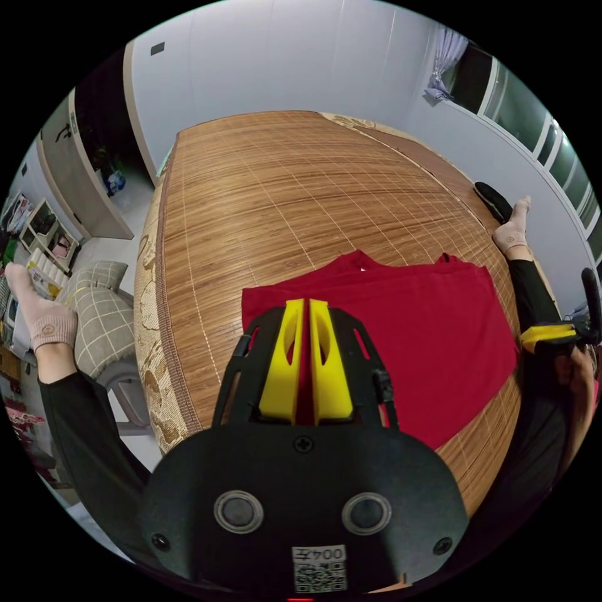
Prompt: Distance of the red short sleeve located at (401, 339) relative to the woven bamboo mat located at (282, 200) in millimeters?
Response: 270mm.

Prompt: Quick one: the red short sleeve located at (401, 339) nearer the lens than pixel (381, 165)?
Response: Yes.

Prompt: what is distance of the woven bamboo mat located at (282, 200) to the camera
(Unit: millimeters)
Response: 260mm.

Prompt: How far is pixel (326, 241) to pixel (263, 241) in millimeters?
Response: 84mm.

